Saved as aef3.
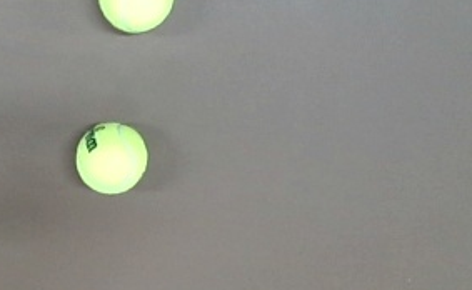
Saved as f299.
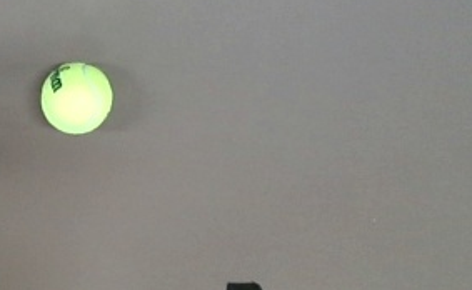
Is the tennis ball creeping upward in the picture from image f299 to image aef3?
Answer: no
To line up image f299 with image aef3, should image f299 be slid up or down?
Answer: down
